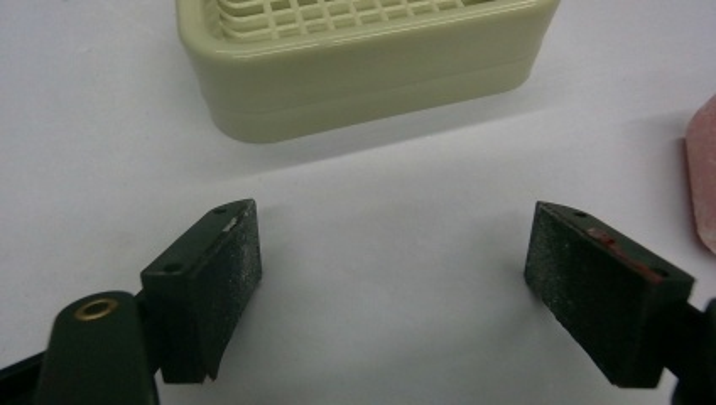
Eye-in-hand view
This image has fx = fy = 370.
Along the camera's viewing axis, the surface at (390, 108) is 126 mm out.
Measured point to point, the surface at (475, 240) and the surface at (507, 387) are 39 mm apart.
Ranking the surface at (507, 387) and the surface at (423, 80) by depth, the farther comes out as the surface at (423, 80).
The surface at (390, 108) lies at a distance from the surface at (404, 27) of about 28 mm.
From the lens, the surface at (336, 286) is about 100 mm away.
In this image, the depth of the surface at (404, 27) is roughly 104 mm.
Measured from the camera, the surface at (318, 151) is 122 mm away.
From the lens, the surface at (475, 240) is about 107 mm away.
